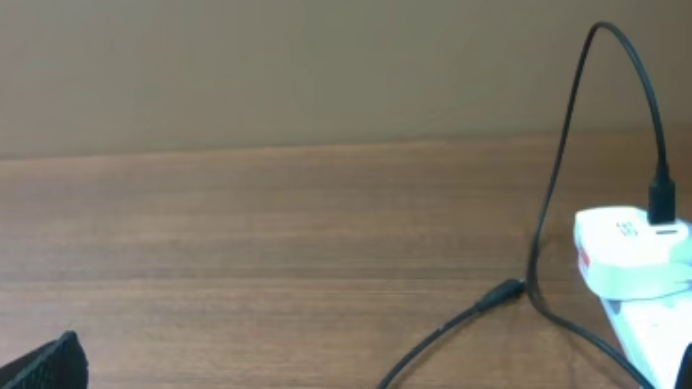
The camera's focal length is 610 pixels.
What's the depth to the point at (63, 125)? Use a full sentence. From the viewpoint of this photo, the point at (63, 125) is 69.0 cm away.
Please tell me the depth of the point at (536, 127) as seen from the camera. Use a full sentence. Measured from the camera, the point at (536, 127) is 60.8 cm away.
what is distance of the point at (10, 199) to the camera
Use a full sentence. The distance between the lens and the point at (10, 199) is 62.5 cm.
Estimate the distance from the camera to the point at (645, 263). Use a full sentence. Along the camera's viewing axis, the point at (645, 263) is 32.6 cm out.
